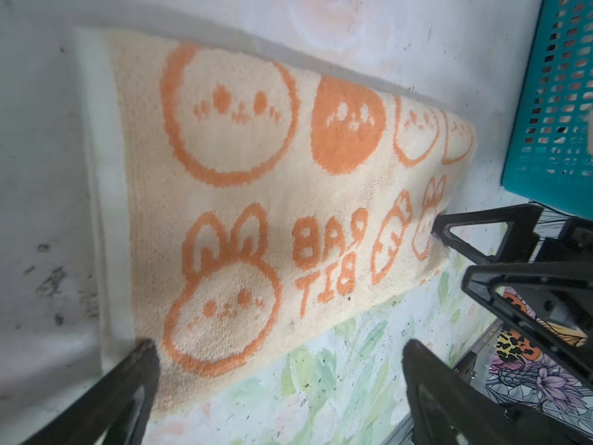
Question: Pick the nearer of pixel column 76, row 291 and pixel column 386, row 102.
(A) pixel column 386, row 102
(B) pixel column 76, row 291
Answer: B

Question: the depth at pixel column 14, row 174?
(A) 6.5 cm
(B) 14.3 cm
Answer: A

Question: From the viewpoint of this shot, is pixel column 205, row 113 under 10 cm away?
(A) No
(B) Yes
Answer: B

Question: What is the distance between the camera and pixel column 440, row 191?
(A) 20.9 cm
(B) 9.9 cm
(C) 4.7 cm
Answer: A

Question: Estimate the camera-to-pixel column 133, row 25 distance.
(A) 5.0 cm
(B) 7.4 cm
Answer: B

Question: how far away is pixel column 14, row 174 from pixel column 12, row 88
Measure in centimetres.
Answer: 2.2 cm

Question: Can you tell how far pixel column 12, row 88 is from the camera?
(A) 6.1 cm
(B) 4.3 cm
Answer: A

